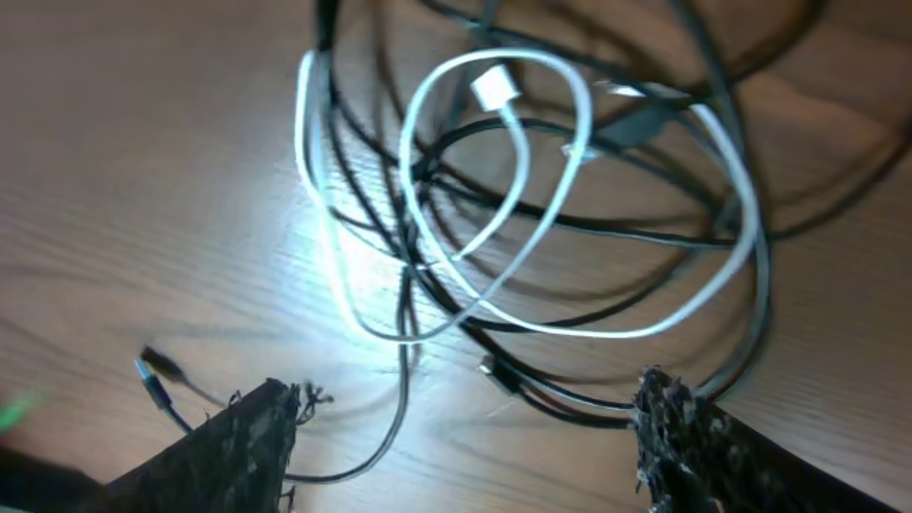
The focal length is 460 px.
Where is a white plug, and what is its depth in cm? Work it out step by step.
Location: (495, 90)
Endpoints: (485, 71), (503, 105)
Span in the image = √((503 - 485)² + (105 - 71)²) = 38 px
Actual span ≈ 1.6 cm
Depth = focal length × actual span / span in the image = 460 × 1.6 / 38 = 19.4 cm
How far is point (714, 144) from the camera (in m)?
0.203
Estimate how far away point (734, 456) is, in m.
0.066
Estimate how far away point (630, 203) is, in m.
0.219
